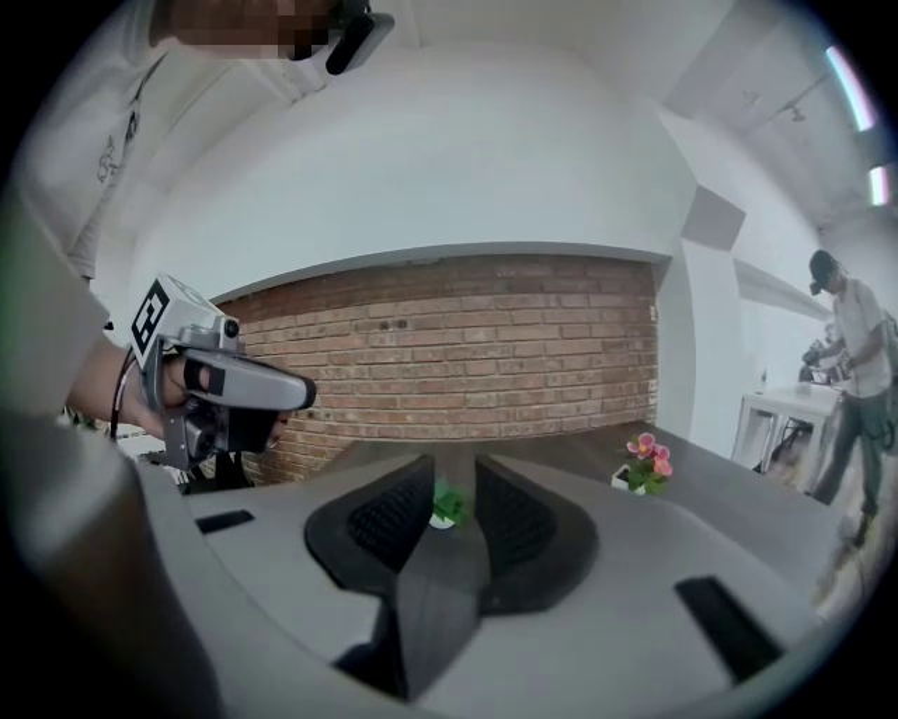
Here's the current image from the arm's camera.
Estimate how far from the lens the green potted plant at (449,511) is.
Approximately 13.7 inches
